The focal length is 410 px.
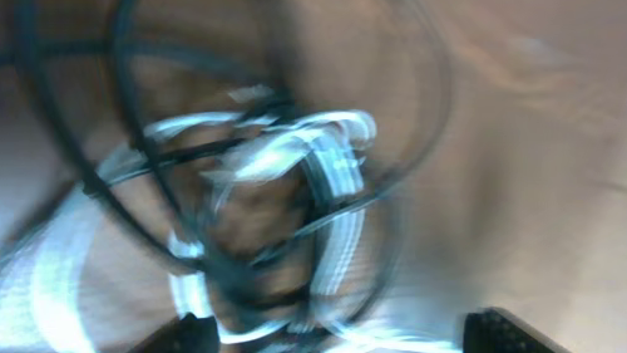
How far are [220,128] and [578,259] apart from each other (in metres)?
0.777

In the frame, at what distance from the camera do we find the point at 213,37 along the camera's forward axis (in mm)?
151

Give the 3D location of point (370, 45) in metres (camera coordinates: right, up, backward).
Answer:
(0.029, 0.066, -0.205)

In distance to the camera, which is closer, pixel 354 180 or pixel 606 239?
pixel 354 180

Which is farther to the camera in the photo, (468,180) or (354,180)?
(468,180)

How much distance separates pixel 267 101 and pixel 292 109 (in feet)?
0.048

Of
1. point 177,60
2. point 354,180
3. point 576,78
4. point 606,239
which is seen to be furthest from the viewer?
point 606,239

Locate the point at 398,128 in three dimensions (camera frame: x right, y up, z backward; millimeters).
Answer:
(50, 28, -239)

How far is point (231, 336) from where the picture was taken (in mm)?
194

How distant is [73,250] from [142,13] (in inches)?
3.16

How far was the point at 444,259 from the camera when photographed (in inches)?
12.87

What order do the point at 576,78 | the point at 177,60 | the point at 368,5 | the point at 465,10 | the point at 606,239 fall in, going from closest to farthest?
the point at 177,60 → the point at 368,5 → the point at 465,10 → the point at 576,78 → the point at 606,239

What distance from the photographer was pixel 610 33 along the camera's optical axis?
476mm

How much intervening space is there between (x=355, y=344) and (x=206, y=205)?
0.531 feet

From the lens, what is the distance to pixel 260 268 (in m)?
0.195

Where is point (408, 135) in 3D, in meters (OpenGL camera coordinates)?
(0.058, 0.025, -0.247)

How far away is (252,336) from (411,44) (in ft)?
0.582

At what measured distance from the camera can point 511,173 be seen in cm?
37.6

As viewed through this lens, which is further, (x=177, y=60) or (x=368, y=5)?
(x=368, y=5)

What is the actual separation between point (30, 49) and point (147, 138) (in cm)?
4.1

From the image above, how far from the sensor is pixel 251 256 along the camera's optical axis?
18.9 centimetres

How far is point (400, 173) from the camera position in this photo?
0.253m

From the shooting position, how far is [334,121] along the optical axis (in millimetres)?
202
